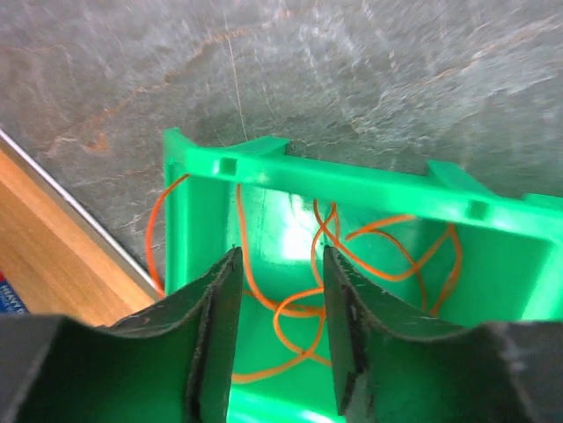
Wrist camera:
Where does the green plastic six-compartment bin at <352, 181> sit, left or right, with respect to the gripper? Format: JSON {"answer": "right"}
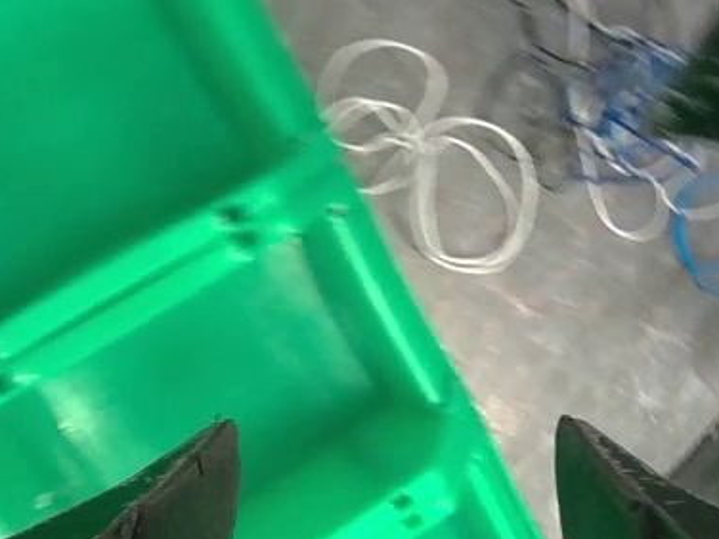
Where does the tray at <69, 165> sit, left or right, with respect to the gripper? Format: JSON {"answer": "left"}
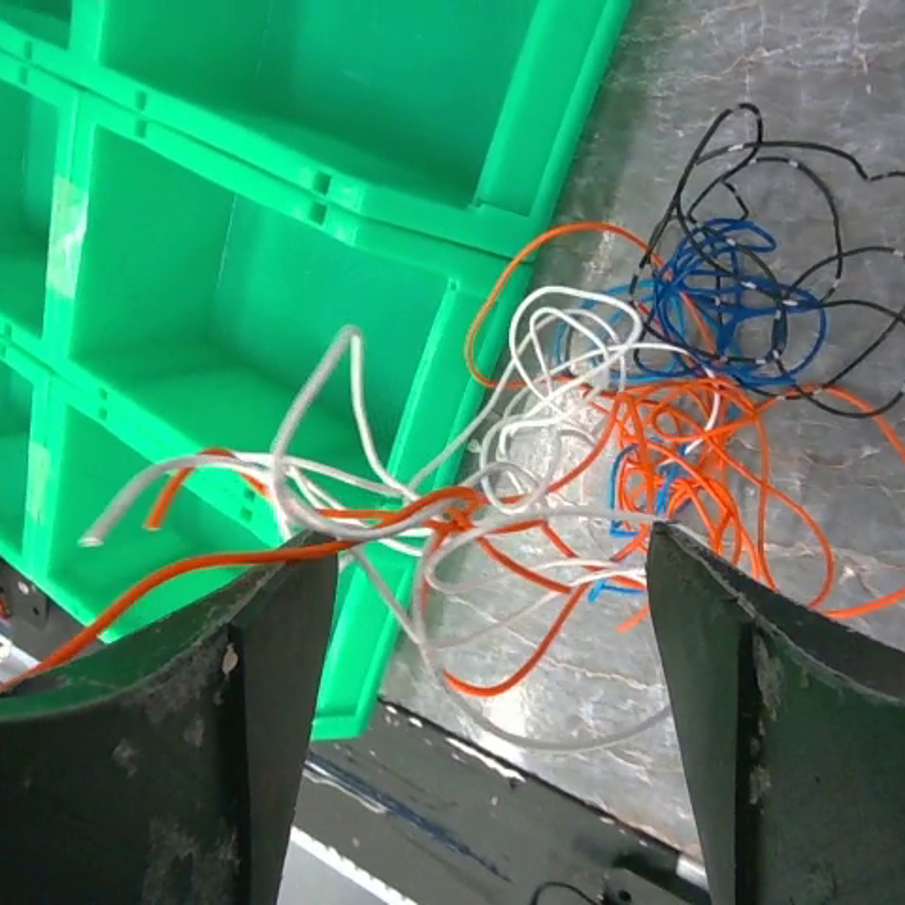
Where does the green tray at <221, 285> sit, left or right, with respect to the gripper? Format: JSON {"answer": "left"}
